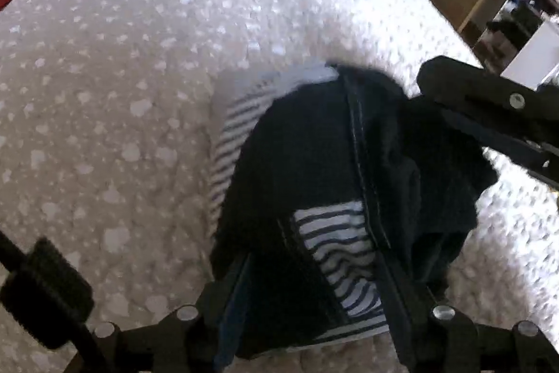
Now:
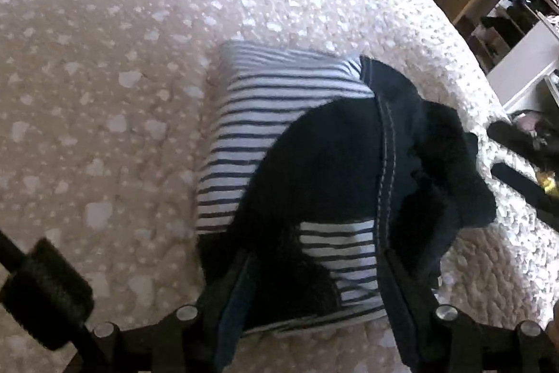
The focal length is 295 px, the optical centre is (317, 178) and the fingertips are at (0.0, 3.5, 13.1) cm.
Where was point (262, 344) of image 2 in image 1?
[275, 359]
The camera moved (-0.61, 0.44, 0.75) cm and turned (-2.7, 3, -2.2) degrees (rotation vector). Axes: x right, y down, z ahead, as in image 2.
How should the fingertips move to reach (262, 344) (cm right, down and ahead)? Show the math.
In image 1: (275, 359)
Lens distortion: too large to triangulate
Depth ≈ 13.3 cm
Right of the camera ≈ -2.8 cm
Down from the camera ≈ 8.5 cm
From the fingertips = (right, down, depth) - fingertips = (-2.8, 8.5, 13.3) - (0.0, 3.5, 13.1) = (-2.8, 5.0, 0.2) cm
Would the fingertips close on that exact spot? no
